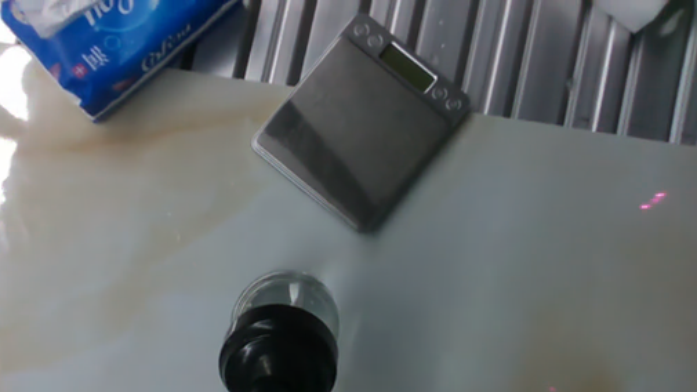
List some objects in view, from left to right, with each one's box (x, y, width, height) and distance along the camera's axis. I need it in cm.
1. blue tissue pack: [1, 0, 239, 120]; 41.1 cm
2. gray digital scale: [253, 15, 216, 217]; 43.9 cm

